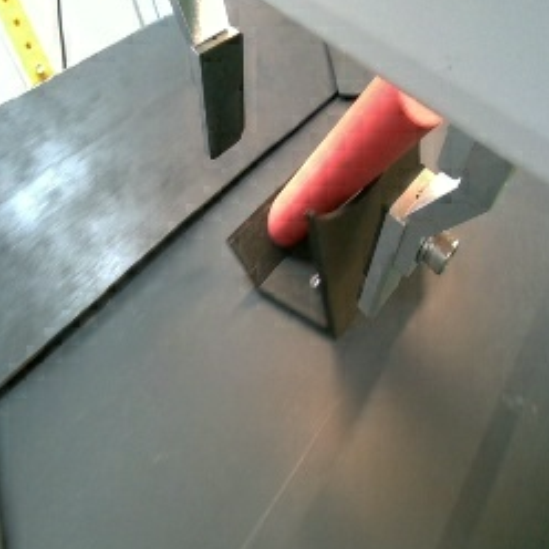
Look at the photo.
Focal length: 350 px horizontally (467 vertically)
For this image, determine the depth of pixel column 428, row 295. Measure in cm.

23.6 cm.

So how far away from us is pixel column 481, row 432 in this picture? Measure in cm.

17.2 cm.

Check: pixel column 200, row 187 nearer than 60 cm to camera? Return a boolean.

True

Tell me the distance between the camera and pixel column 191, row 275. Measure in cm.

33.6 cm.

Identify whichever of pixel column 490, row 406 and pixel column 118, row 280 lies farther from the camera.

Pixel column 118, row 280.

